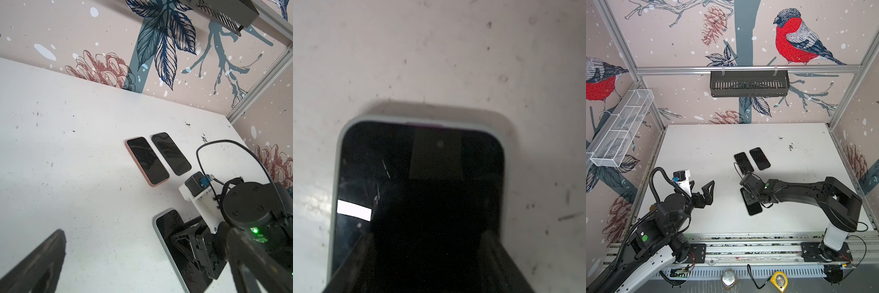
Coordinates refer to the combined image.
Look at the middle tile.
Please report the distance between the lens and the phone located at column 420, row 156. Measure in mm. 89 mm
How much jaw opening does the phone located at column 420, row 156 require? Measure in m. 0.07 m
